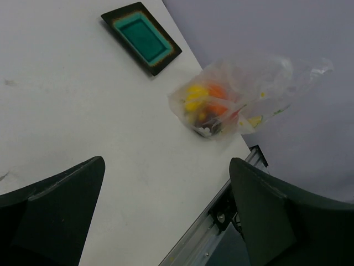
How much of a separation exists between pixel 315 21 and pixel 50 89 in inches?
28.10

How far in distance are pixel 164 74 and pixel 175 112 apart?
131 millimetres

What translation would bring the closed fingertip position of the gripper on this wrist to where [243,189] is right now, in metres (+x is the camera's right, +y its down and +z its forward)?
(0.044, 0.012, -0.031)

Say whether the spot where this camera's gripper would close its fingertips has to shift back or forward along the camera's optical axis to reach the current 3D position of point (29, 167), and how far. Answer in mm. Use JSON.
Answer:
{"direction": "forward", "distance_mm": 210}

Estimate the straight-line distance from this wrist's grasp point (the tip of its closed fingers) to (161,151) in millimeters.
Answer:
404

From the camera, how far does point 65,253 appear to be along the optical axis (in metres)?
0.10

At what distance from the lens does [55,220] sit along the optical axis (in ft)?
0.29

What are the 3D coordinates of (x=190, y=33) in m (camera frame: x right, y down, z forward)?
(0.063, -0.399, 0.839)

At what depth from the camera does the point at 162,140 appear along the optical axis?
56.8cm

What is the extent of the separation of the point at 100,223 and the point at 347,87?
74.3 cm

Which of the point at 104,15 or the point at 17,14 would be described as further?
the point at 104,15

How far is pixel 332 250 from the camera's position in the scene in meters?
0.06

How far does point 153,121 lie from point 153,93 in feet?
0.30

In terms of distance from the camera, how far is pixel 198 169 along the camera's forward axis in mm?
615

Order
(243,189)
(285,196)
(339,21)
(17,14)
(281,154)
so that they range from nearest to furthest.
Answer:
(285,196) → (243,189) → (17,14) → (339,21) → (281,154)

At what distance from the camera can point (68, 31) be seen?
0.51m

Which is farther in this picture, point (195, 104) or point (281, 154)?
point (281, 154)

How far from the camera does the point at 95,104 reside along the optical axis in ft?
1.57

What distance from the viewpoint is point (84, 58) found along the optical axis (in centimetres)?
50.8

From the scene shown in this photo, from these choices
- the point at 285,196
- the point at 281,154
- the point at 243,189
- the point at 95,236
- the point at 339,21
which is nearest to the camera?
the point at 285,196

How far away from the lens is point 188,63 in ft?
2.57

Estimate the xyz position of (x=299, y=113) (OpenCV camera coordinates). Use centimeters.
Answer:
(42.3, -7.6, 72.5)

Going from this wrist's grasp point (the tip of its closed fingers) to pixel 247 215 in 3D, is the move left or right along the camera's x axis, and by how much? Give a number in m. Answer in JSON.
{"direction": "right", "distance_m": 0.044}

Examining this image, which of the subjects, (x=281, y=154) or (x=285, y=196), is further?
(x=281, y=154)

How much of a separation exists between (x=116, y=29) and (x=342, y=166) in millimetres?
820

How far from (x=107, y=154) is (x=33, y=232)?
38.8 cm

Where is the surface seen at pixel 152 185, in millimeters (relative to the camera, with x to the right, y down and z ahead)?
(-52, 113, 499)
